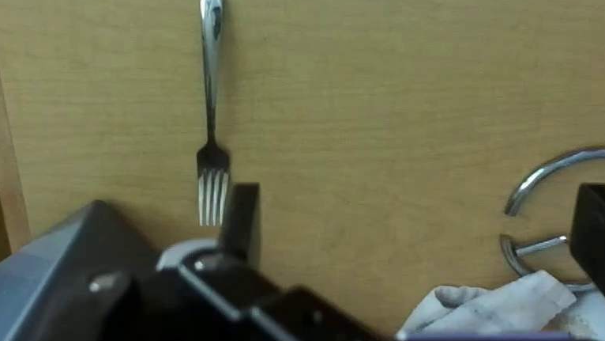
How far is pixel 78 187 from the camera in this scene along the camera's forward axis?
449mm

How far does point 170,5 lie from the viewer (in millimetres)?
379

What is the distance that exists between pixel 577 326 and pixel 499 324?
0.220 feet

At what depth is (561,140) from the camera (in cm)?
44.0

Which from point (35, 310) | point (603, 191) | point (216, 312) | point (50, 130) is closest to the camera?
point (216, 312)

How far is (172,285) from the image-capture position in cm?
11.6

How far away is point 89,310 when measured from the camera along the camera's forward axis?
0.331 feet

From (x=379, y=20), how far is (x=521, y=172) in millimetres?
170

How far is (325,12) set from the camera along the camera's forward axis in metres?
0.384

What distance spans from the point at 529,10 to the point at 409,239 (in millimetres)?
202

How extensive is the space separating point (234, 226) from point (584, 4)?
35.1cm

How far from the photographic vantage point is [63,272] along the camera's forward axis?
0.383 m

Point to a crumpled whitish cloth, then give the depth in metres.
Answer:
(498, 308), 0.485 metres

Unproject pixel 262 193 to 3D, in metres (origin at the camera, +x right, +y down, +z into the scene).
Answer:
(-0.031, 0.018, 0.458)

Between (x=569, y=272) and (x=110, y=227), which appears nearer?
(x=110, y=227)

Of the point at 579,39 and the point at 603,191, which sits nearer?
the point at 603,191

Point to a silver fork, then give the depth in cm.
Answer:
(210, 84), 40.1 cm

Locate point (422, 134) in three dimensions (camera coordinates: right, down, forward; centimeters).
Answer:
(9.0, -2.7, 43.4)

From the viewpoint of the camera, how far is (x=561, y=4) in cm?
38.6
